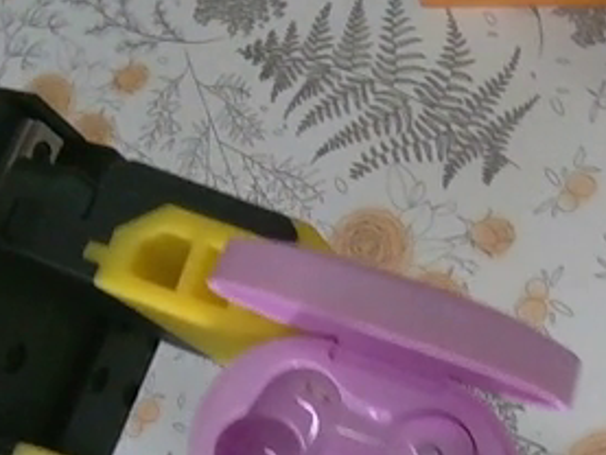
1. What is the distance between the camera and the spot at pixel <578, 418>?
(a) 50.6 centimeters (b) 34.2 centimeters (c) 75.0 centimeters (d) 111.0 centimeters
b
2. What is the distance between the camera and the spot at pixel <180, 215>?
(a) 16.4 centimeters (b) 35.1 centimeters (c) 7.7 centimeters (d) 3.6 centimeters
a
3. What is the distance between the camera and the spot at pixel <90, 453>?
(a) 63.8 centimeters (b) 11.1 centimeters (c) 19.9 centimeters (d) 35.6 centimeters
c
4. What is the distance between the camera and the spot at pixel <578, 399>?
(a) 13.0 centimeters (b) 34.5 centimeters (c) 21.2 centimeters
b
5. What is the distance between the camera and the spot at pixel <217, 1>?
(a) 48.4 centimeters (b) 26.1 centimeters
a
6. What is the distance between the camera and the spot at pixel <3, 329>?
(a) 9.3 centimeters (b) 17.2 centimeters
b
